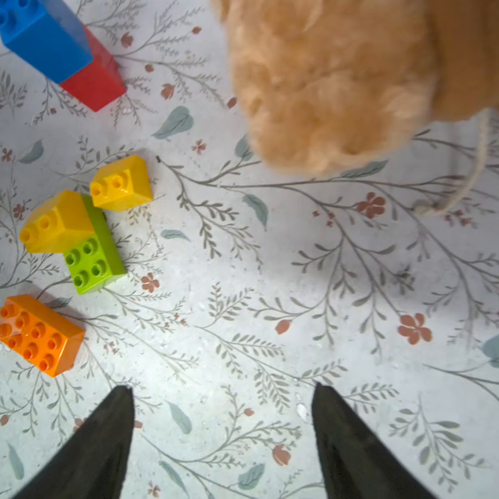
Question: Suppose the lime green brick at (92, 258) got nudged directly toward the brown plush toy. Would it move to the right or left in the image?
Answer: right

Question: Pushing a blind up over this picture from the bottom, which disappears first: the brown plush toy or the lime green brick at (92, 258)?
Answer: the lime green brick

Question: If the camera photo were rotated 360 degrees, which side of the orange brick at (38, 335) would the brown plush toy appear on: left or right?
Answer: right

